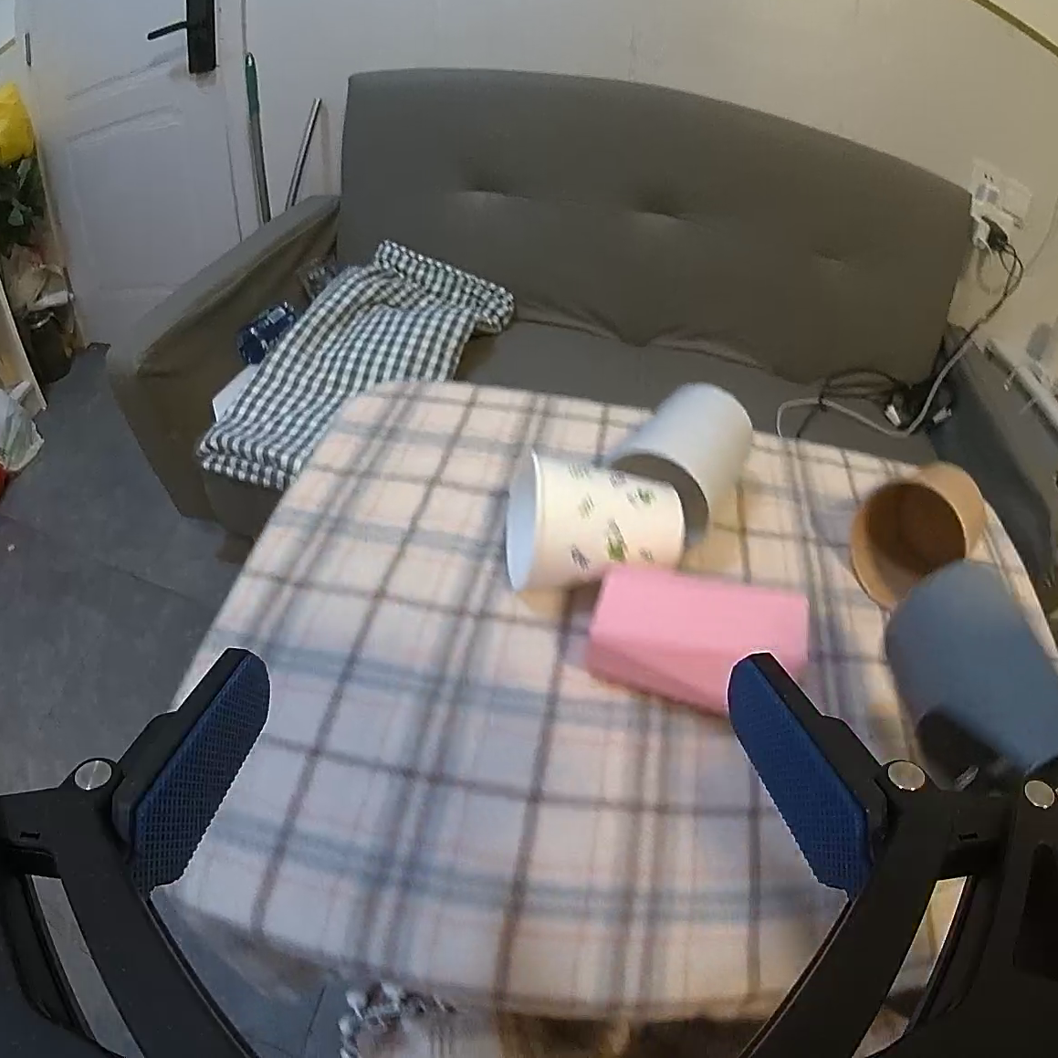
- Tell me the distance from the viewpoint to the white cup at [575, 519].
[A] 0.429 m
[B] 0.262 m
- [B]
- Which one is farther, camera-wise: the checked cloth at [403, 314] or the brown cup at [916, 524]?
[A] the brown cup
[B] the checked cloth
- [B]
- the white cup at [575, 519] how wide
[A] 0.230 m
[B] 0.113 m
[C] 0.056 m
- [C]
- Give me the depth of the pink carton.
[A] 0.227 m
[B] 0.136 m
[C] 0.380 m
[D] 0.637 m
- [A]
